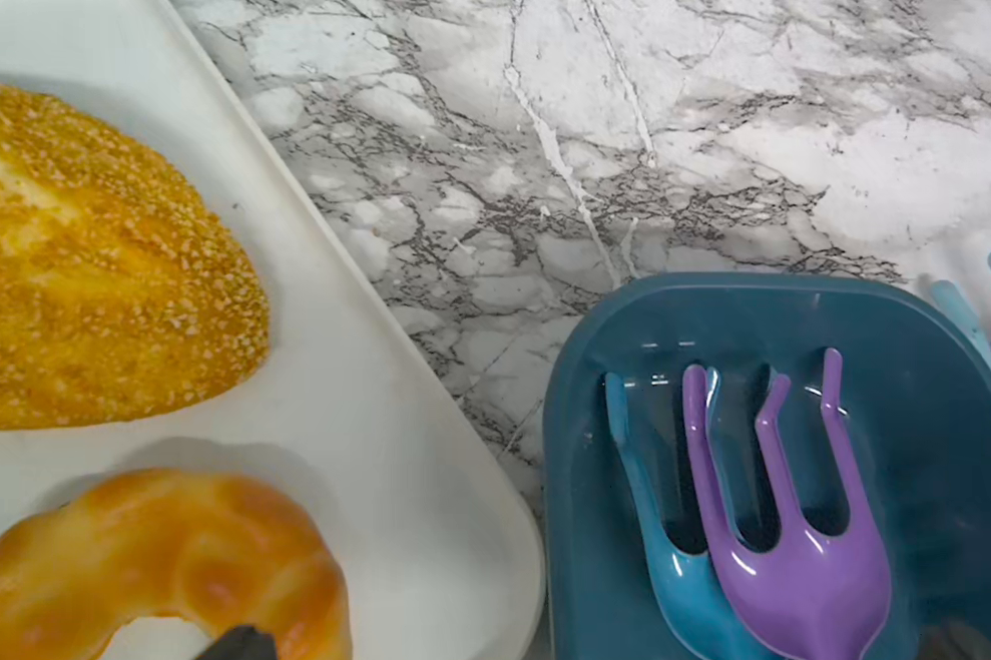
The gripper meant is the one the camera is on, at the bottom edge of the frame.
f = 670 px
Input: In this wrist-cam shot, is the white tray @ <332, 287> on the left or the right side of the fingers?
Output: left
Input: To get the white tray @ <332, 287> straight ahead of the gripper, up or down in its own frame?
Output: down
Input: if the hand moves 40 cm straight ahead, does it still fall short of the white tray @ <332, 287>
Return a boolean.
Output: false
